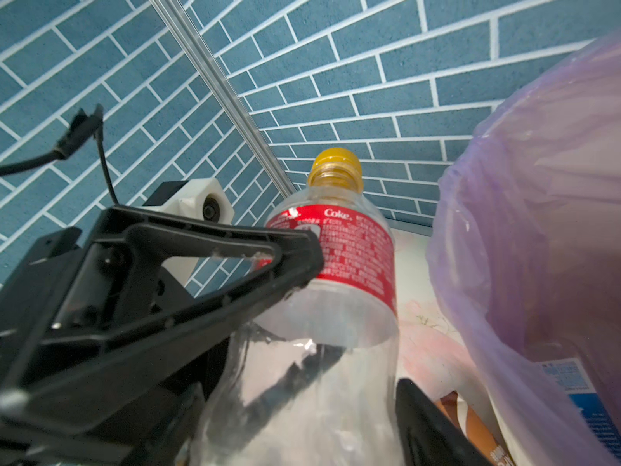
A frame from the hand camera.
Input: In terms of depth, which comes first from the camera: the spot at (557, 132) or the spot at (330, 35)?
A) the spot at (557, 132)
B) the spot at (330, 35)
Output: A)
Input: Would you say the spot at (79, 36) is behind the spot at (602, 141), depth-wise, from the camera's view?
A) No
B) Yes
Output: B)
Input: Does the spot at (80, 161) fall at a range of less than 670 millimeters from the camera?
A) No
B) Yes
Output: B)
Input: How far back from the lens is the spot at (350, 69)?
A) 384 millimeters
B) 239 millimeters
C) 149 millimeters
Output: A)
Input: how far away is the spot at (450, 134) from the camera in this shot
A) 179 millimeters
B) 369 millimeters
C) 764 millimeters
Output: B)
